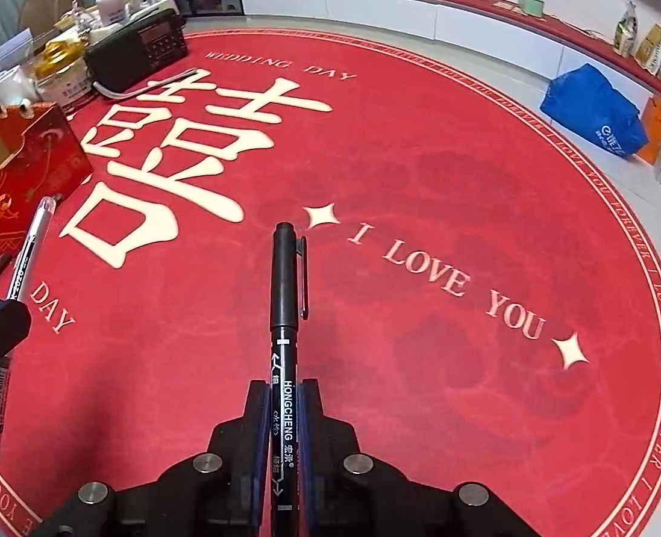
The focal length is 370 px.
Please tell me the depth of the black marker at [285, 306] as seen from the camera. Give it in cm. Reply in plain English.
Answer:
Approximately 13.3cm.
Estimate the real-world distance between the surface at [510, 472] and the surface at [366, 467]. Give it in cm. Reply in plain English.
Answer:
13.6cm or so.
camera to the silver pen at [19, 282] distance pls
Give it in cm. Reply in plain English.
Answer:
About 12.3cm from the camera.
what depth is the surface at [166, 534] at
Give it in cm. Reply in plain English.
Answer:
4.9cm or so.
